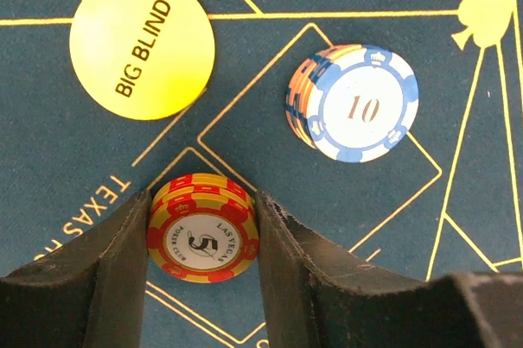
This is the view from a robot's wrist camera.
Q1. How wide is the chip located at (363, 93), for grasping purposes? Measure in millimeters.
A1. To grasp the chip located at (363, 93), the gripper must open about 39 mm.

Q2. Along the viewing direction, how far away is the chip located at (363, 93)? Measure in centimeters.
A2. The chip located at (363, 93) sits 12.5 cm from the camera.

